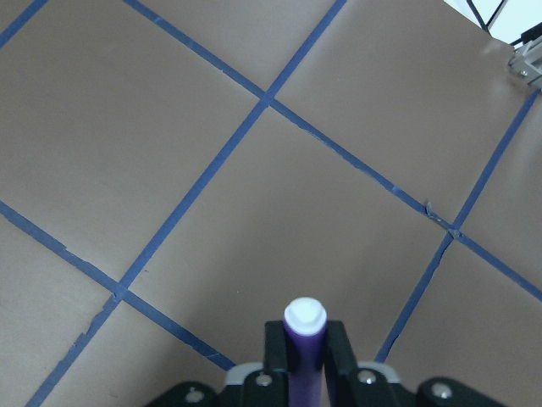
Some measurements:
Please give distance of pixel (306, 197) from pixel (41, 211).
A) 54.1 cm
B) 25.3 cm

B)

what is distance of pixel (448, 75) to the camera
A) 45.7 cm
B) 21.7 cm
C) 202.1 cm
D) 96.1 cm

A)

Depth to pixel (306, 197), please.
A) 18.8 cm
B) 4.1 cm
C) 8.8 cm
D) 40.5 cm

D)

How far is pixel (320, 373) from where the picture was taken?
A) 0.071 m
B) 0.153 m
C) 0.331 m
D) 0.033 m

B)

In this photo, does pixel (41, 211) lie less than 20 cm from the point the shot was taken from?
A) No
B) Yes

A)

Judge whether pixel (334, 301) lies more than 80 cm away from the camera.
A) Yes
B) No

B)

